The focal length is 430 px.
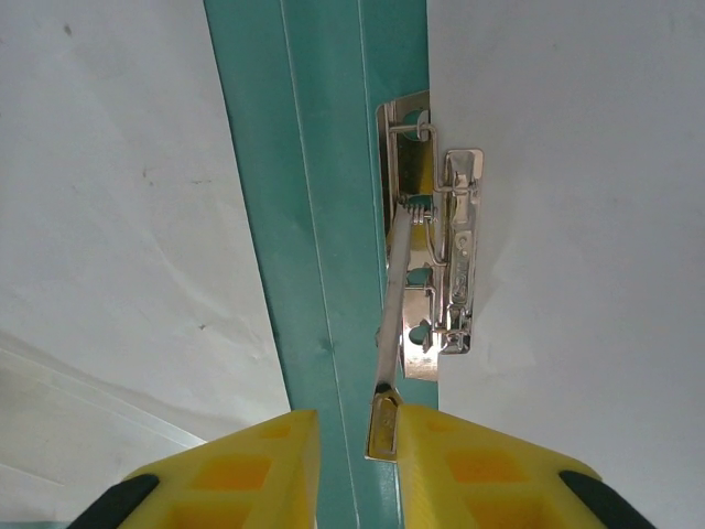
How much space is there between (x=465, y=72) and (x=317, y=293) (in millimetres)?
82

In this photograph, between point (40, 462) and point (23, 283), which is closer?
point (23, 283)

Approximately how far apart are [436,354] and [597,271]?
0.196 feet

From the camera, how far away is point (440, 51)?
0.372 ft

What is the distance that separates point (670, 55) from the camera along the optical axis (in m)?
0.110

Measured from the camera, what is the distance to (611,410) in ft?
0.534

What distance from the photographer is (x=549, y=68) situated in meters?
0.113

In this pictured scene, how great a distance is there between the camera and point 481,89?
117 millimetres

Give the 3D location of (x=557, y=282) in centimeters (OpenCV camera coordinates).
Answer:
(6.7, 0.6, 14.1)

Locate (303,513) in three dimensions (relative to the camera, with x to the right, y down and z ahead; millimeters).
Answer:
(-8, 41, 71)

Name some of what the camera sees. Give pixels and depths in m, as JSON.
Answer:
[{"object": "metal clip", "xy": [451, 254], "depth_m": 0.133}, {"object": "folder", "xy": [320, 219], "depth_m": 0.135}]

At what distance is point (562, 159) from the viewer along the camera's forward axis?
123 millimetres

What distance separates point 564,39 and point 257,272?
11.4 centimetres

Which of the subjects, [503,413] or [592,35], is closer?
[592,35]

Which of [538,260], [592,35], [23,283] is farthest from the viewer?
[23,283]

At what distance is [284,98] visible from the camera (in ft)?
0.396

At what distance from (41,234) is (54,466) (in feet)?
0.420

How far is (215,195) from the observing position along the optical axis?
137 millimetres
